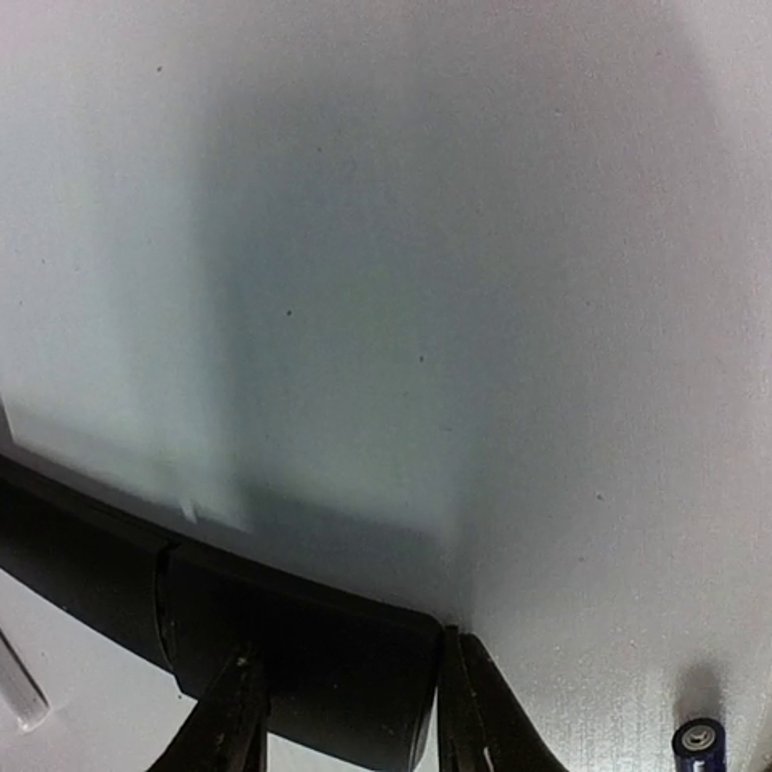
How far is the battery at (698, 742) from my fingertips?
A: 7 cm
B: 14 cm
A
